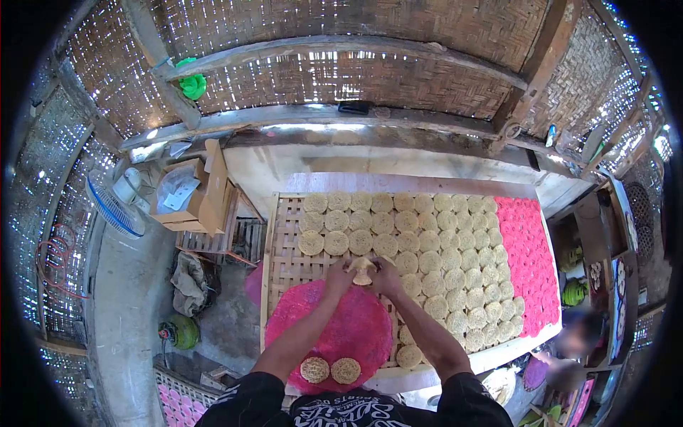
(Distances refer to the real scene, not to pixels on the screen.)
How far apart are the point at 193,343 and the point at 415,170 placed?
1.61 metres

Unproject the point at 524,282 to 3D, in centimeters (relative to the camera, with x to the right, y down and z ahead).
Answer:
(68.2, 26.9, 56.9)

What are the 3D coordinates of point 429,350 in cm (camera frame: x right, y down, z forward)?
(18.0, 29.3, 36.0)

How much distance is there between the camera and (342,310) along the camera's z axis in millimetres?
565

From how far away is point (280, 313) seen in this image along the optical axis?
0.56 meters

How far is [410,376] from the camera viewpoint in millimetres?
488

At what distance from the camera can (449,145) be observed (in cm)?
80.3

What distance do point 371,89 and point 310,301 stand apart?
70.7 cm

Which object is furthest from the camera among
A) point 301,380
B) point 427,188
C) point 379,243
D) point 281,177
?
point 281,177

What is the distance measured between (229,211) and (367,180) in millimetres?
670

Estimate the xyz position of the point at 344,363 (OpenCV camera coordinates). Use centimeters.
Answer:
(0.4, 41.3, 48.5)

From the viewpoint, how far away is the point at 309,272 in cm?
63.6

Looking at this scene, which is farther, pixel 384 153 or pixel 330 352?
pixel 384 153

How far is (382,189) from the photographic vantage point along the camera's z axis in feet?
2.52

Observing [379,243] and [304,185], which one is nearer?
[379,243]

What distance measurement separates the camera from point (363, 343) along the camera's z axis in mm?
515

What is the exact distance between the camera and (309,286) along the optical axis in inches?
23.05

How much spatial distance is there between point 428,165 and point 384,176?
23.8 centimetres

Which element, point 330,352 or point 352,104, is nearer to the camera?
point 330,352

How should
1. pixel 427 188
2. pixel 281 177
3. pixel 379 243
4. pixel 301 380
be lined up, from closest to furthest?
pixel 301 380 → pixel 379 243 → pixel 427 188 → pixel 281 177

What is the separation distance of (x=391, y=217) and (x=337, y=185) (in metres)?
0.22

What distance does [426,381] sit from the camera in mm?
474

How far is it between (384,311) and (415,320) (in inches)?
6.35
